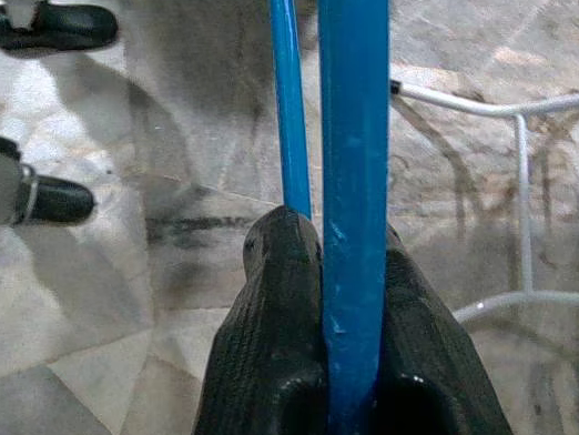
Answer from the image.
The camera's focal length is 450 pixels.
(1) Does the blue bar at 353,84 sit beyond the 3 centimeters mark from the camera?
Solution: yes
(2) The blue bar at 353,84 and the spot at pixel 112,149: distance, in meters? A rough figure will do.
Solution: 0.72 meters
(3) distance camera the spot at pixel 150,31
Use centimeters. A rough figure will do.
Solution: 73 centimeters
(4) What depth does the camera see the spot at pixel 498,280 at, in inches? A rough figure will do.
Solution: 36 inches
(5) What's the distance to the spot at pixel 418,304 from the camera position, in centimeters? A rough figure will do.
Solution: 7 centimeters
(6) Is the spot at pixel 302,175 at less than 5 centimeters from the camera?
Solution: no
